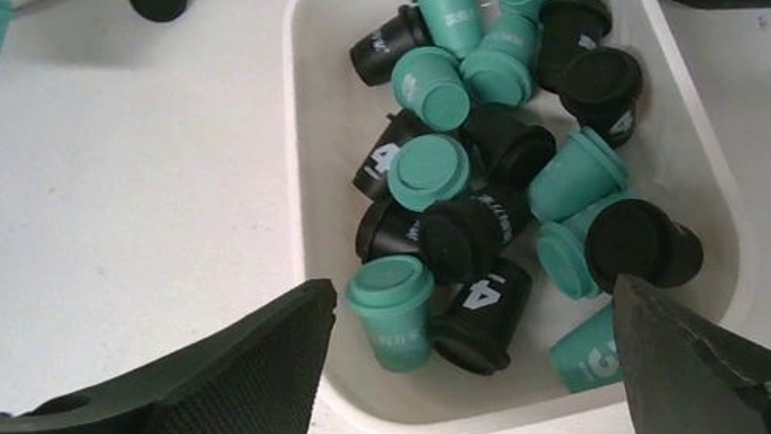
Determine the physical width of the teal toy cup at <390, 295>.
The teal toy cup at <390, 295> is approximately 1 inch in width.
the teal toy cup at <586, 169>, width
The span of the teal toy cup at <586, 169> from edge to edge is 1 inch.
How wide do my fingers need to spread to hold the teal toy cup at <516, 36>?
The teal toy cup at <516, 36> is approximately 1 inch in width.
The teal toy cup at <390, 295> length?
A ruler laid along the teal toy cup at <390, 295> would read about 2 inches.
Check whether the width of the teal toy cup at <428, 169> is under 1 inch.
No
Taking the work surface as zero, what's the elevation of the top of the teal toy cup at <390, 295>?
Measured up from the work surface, the highest point of the teal toy cup at <390, 295> is at 2 inches.
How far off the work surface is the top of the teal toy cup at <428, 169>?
Measured up from the work surface, the highest point of the teal toy cup at <428, 169> is at 2 inches.
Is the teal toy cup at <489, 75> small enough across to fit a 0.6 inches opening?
No
